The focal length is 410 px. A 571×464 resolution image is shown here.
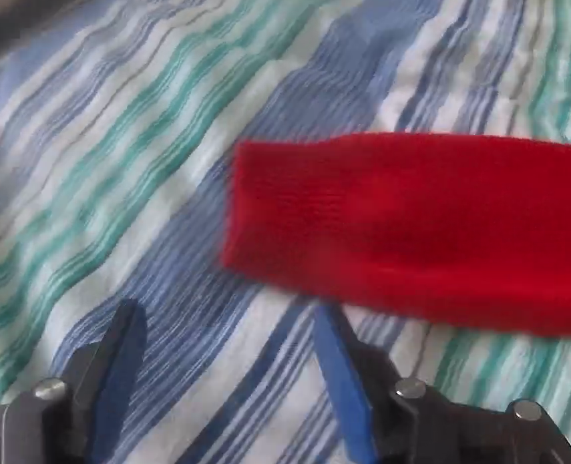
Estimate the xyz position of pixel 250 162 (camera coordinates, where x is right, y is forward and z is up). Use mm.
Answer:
(-15, 179, 31)

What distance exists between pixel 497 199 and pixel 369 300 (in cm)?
7.7

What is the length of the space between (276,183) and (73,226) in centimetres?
9.4

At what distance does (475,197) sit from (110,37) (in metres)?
0.23

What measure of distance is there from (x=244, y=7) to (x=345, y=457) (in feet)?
0.80

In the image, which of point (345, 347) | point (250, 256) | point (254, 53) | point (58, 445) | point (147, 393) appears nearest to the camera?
point (58, 445)

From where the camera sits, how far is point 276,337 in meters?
0.15

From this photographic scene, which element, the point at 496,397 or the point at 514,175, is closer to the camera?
the point at 496,397

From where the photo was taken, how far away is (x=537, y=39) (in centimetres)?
22.1

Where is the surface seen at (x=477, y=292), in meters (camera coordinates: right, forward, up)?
(0.081, 0.159, -0.026)

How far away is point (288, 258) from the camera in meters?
0.16

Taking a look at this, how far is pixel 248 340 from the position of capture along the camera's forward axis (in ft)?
0.50

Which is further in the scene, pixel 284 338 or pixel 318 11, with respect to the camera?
pixel 318 11

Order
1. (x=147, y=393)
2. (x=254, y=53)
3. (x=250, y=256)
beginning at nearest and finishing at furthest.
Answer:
(x=147, y=393)
(x=250, y=256)
(x=254, y=53)

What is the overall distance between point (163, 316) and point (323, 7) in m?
0.20

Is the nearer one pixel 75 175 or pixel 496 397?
pixel 496 397

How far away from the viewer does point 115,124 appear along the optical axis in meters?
0.19

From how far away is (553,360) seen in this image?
0.15m

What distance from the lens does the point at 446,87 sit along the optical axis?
0.20 meters

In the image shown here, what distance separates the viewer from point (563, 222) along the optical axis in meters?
0.17

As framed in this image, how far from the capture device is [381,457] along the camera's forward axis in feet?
0.23

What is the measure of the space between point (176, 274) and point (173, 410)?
55mm

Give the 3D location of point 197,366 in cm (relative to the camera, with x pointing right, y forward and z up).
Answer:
(-3.2, 14.7, -5.1)
